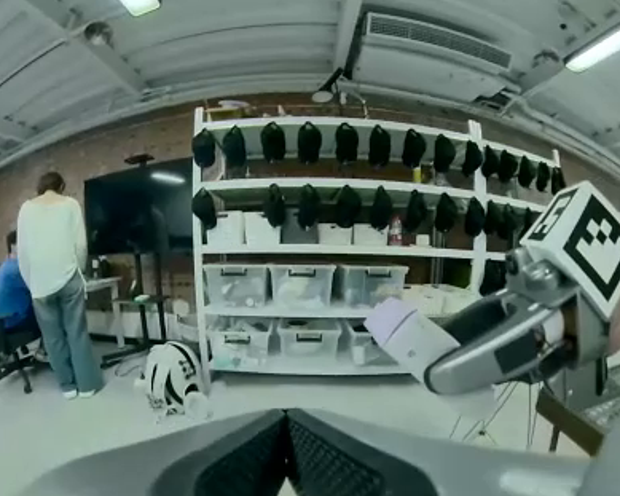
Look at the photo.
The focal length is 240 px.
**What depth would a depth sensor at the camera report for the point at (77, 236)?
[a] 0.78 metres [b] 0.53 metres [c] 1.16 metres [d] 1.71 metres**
c

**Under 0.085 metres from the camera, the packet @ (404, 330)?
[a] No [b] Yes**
a

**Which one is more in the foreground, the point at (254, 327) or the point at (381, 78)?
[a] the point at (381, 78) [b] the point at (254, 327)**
b

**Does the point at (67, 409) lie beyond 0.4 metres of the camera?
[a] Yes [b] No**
a

